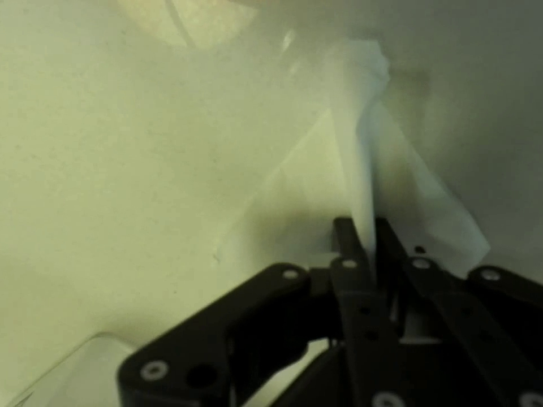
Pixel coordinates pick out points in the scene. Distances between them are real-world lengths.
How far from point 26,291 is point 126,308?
0.148 feet

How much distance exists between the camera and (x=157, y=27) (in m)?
0.14

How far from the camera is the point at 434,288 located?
11.2 centimetres

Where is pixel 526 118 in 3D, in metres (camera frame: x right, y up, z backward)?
(0.090, 0.030, -0.144)

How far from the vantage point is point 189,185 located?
0.535 ft

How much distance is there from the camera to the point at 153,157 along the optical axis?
0.16m

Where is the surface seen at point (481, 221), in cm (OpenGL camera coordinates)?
(8.4, -0.7, -16.3)

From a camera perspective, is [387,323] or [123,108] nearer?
[387,323]

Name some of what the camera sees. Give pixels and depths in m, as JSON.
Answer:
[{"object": "napkin", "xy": [303, 196], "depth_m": 0.161}]

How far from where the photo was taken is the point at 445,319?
3.67 inches

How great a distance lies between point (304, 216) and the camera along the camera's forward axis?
0.541ft

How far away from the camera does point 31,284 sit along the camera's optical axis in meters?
0.19

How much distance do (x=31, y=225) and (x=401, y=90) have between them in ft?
0.51

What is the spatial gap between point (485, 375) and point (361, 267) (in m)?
0.05

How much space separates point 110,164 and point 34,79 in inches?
1.48

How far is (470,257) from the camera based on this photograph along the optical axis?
166 millimetres

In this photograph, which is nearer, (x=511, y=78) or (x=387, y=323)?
(x=387, y=323)

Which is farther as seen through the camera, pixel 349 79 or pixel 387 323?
pixel 349 79
